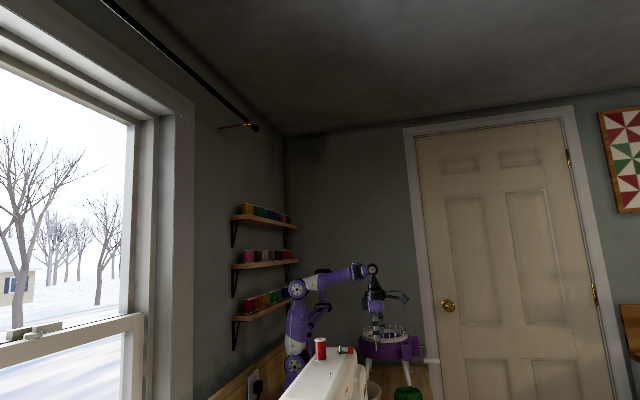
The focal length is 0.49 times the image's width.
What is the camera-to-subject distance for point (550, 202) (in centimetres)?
152.7

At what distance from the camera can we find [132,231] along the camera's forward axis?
85.3 cm

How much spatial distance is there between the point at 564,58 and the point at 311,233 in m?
1.33

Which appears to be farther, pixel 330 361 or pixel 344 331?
pixel 344 331

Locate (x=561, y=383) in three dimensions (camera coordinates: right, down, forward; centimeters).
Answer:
(106.1, 80.6, 141.5)

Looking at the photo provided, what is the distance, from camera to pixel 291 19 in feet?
3.12

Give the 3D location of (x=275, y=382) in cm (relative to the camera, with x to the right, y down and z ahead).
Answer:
(-17.1, 70.2, 123.8)

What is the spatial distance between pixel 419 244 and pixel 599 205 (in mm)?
812

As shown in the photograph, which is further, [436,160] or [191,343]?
[436,160]

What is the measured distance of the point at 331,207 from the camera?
175.6cm

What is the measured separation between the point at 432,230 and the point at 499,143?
551 millimetres

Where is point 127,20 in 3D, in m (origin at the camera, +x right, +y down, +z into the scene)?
(-0.376, -0.351, 0.629)

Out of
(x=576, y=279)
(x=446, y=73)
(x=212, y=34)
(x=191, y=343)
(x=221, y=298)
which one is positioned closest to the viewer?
(x=191, y=343)

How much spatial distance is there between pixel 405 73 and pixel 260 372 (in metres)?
1.24

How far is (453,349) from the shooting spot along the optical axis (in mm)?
1528

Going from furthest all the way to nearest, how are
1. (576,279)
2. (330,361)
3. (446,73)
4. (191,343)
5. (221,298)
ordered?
(576,279), (446,73), (221,298), (191,343), (330,361)

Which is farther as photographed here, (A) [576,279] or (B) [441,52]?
(A) [576,279]

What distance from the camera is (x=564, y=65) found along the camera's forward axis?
1291 mm

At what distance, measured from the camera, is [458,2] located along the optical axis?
925mm

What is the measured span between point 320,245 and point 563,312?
3.824 feet

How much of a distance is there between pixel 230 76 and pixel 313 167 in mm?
721

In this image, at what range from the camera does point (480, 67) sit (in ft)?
4.16

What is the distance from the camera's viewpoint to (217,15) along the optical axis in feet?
3.02
